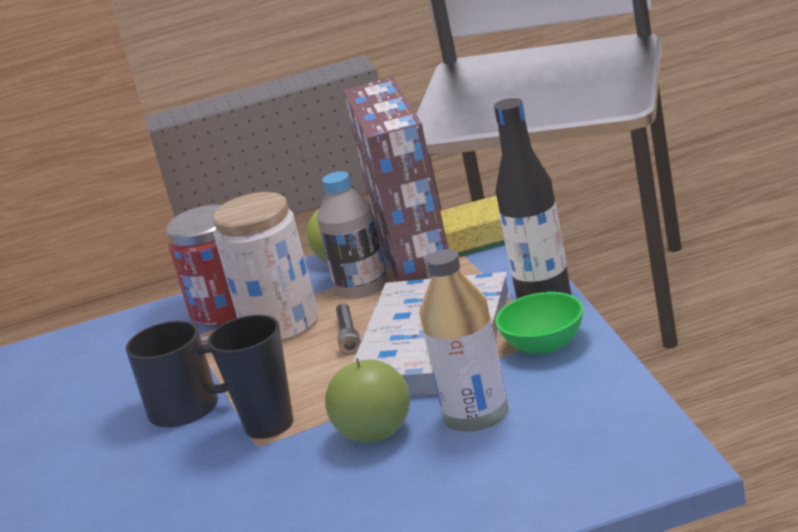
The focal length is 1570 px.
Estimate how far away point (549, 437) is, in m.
1.461
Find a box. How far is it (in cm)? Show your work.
Pixel: (396, 176)
Edge pixels: (376, 81), (422, 278)
Span in the image = sqrt((422 - 376)**2 + (278 - 81)**2) = 202 px
True span ~ 24.2 cm
Distance = focal length * true span / span in the image = 1570 * 24.2 / 202 = 188.1 cm
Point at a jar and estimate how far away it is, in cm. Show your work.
Pixel: (265, 261)
Edge pixels: (245, 195), (284, 340)
Span in the image = sqrt((284 - 245)**2 + (340 - 195)**2) = 150 px
True span ~ 16.5 cm
Distance = focal length * true span / span in the image = 1570 * 16.5 / 150 = 172.7 cm
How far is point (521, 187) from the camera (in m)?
1.612
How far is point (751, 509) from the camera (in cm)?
237.1
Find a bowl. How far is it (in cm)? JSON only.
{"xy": [540, 322], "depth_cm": 163.9}
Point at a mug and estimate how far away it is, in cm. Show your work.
Pixel: (173, 375)
Edge pixels: (160, 323), (193, 421)
Span in the image = sqrt((193 - 160)**2 + (421 - 323)**2) = 103 px
True span ~ 11.3 cm
Distance = focal length * true span / span in the image = 1570 * 11.3 / 103 = 172.2 cm
